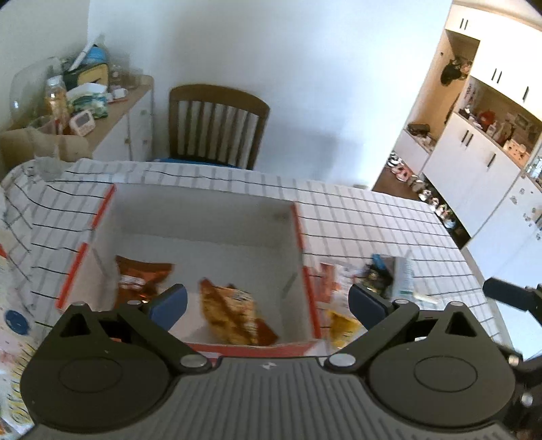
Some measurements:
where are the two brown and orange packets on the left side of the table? they're inside the big open box on the table.
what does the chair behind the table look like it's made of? dark brown wood
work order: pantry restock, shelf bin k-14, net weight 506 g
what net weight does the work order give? 506 g
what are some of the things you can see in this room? a table, an open box, packets, a chair, cabinets and shelves
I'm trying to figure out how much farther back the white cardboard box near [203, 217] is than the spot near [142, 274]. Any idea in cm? Approx. 8.8 cm
